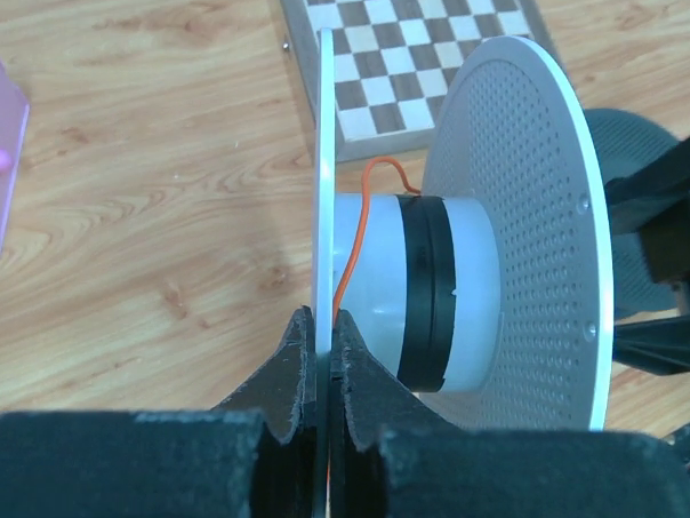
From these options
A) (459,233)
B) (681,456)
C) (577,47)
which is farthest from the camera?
(577,47)

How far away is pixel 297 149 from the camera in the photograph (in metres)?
0.480

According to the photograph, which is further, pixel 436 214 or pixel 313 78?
pixel 313 78

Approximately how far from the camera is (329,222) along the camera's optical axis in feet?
0.358

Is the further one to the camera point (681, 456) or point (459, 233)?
point (681, 456)

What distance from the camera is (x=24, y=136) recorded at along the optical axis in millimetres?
430

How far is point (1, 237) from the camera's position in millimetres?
402

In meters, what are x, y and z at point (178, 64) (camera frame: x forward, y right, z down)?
(0.480, -0.164, -0.191)

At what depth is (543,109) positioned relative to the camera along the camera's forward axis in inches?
5.45

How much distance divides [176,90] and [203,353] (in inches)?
10.00

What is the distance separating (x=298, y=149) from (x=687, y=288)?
333mm

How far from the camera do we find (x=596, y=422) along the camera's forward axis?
0.370 feet

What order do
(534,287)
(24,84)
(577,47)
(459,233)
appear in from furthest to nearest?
1. (577,47)
2. (24,84)
3. (459,233)
4. (534,287)

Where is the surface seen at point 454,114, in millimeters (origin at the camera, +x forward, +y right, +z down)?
(204, 45, -59)

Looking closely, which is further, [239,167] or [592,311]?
[239,167]

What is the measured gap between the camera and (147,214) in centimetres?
43.4

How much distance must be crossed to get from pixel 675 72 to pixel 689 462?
1.463 feet

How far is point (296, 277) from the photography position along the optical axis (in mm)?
445

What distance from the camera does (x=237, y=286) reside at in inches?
17.02

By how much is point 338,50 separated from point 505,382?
0.416 metres

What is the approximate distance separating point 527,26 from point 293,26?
0.854 ft

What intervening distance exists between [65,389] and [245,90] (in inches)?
12.37

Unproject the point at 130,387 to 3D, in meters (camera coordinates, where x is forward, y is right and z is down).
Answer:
(0.393, -0.174, 0.104)
